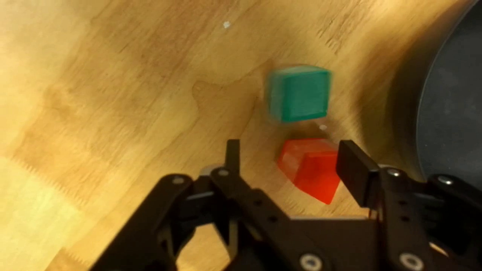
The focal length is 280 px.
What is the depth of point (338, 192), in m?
0.228
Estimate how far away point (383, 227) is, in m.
0.082
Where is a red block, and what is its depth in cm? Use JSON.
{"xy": [316, 173], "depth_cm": 17.8}
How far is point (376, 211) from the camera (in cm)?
10.1
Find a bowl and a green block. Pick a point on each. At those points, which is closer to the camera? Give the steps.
Bowl: at (452, 105), depth ≈ 21.2 cm
Green block: at (305, 93), depth ≈ 17.1 cm
Compare the depths: 17.1 < 21.2
Closer: green block
